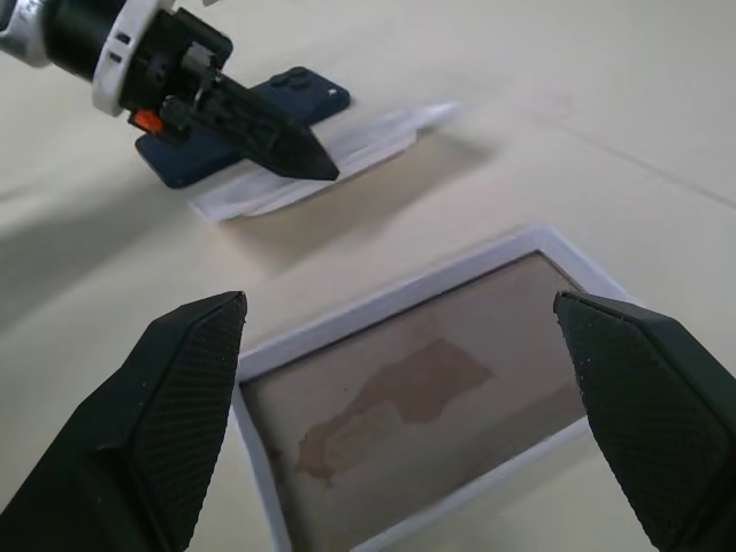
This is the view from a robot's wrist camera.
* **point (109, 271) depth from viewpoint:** 27.0 centimetres
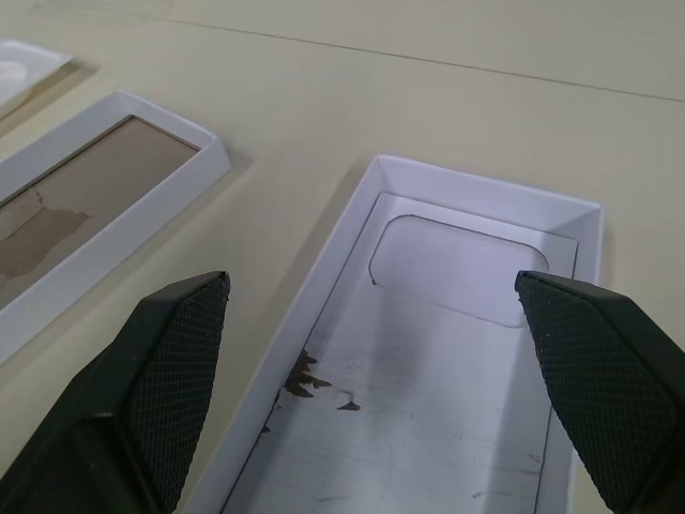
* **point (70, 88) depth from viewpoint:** 27.9 centimetres
